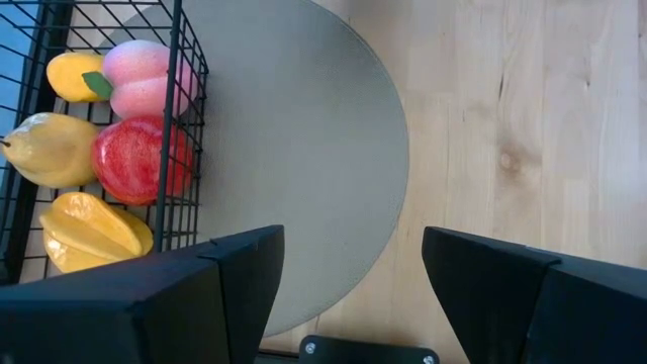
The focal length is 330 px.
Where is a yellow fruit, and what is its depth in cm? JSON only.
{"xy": [68, 65], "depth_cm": 31.0}
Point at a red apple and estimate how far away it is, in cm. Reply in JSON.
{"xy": [126, 146], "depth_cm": 27.9}
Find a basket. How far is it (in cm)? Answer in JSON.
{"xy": [48, 26], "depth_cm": 35.1}
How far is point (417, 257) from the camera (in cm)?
32.2
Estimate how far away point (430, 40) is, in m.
0.35
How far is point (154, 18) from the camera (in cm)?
36.8
